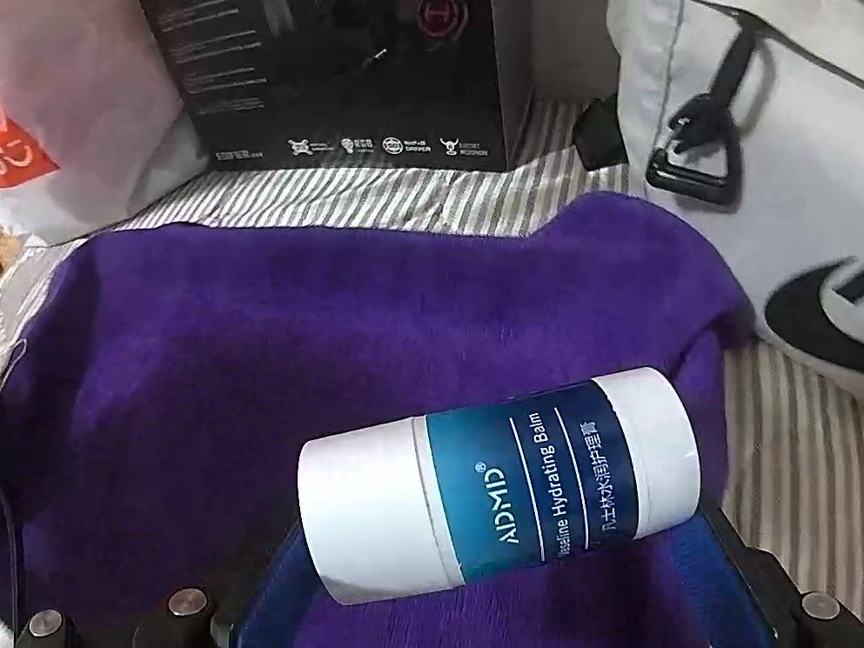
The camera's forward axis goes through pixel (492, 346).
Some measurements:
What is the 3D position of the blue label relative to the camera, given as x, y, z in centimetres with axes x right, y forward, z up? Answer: (-0.1, 9.0, -2.3)
